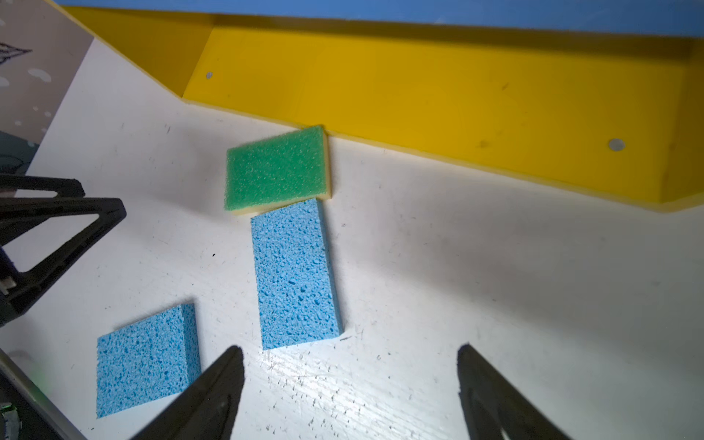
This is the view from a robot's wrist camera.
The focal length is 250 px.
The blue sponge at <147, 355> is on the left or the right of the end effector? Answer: Going by the photo, left.
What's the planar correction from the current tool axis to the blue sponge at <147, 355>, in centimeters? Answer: It's 20.7 centimeters left and 14.6 centimeters down in the gripper's frame.
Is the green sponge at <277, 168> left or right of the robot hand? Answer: I'm going with left.
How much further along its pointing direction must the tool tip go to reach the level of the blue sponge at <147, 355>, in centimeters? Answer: Approximately 10.7 centimeters.
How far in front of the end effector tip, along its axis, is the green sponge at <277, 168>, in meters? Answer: Close to 0.186 meters.
